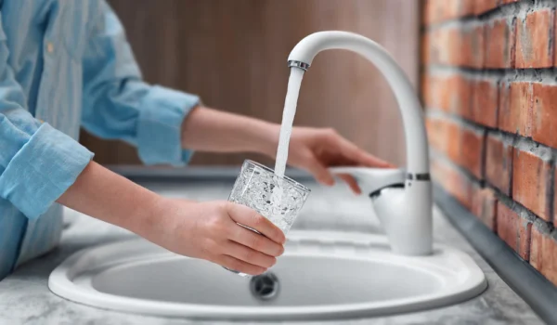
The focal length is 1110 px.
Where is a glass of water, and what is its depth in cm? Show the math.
Position in the image: (268, 196)
Endpoints: (239, 175), (297, 215)
Size in pixels = sqrt((297 - 239)^2 + (215 - 175)^2) = 70 px
Actual size: about 7.6 cm
Distance from the camera = focal length * actual size / size in pixels = 1110 * 7.6 / 70 = 120.5 cm
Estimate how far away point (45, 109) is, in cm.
140.9
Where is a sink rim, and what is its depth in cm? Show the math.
Position in the image: (264, 312)
Endpoints: (48, 282), (486, 282)
Size in pixels = 486 - 48 = 438 px
Actual size: about 47.6 cm
Distance from the camera = focal length * actual size / size in pixels = 1110 * 47.6 / 438 = 120.6 cm
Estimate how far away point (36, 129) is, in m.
1.24
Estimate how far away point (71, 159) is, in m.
1.23
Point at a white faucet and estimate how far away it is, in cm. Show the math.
Position in the image: (388, 183)
Endpoints: (345, 32), (427, 253)
Size in pixels = sqrt((427 - 345)^2 + (253 - 32)^2) = 236 px
Actual size: about 30.1 cm
Distance from the camera = focal length * actual size / size in pixels = 1110 * 30.1 / 236 = 141.6 cm
